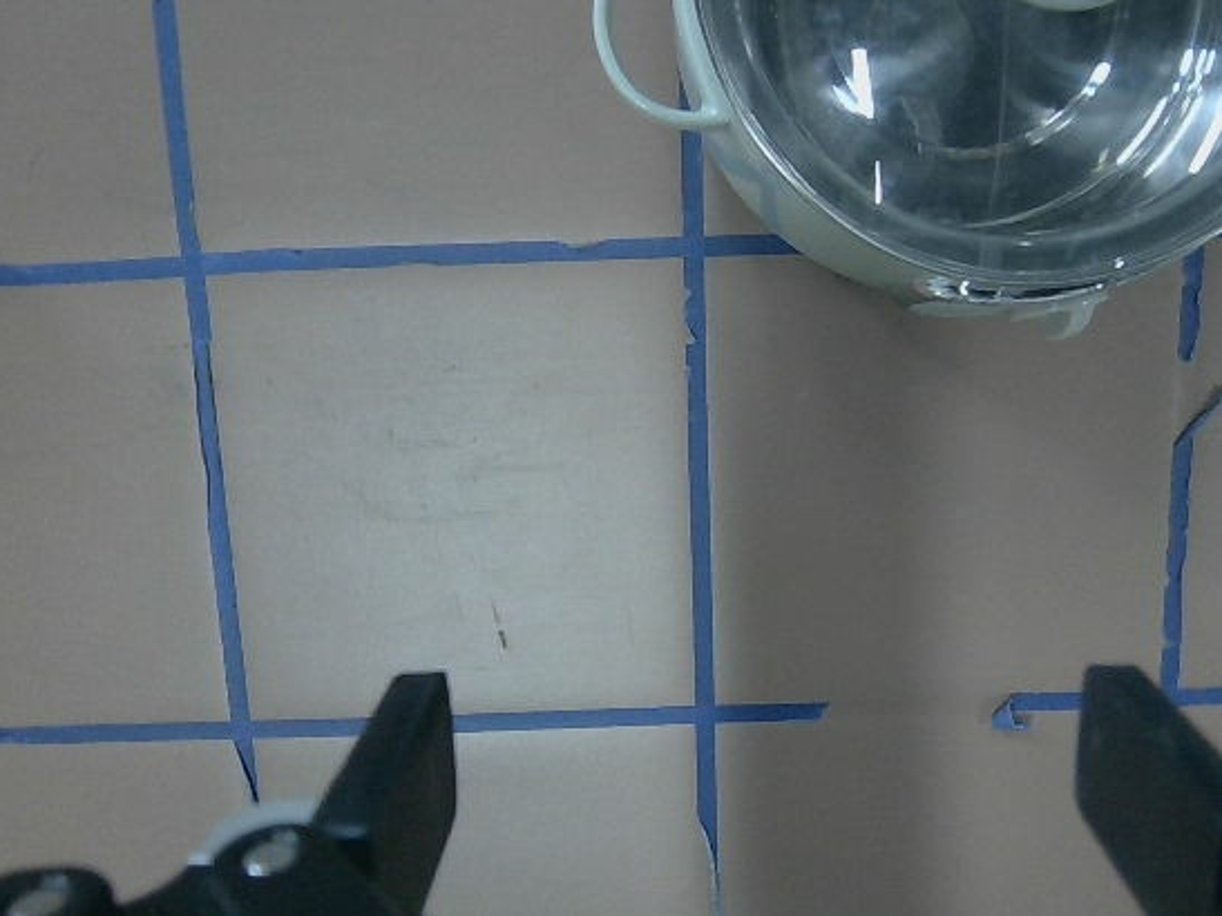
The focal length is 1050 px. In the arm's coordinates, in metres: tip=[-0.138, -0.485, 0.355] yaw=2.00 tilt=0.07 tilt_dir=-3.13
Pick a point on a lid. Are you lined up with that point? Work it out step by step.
Lid: at (1006, 139)
Spot straight below the gripper: (709, 417)
Offset right in the image: about 0.126 m
Offset up in the image: about 0.123 m
Image right, in the arm's axes = (cos(yaw), sin(yaw)) = (cos(2.00), sin(2.00)) = (-0.416, 0.909)
Image up, in the arm's axes = (-sin(yaw), cos(yaw)) = (-0.909, -0.416)
Move = offset right * image right + offset up * image up = 0.126 * (-0.416, 0.909) + 0.123 * (-0.909, -0.416) = (-0.164, 0.063) m
Goal = tip + move = (-0.138, -0.485) + (-0.164, 0.063) = (-0.302, -0.422) m
Length of the move = sqrt((-0.164)^2 + 0.063^2) = 0.176 m
Lined up (within 0.02 m)? 0.176 >= 0.02, so no
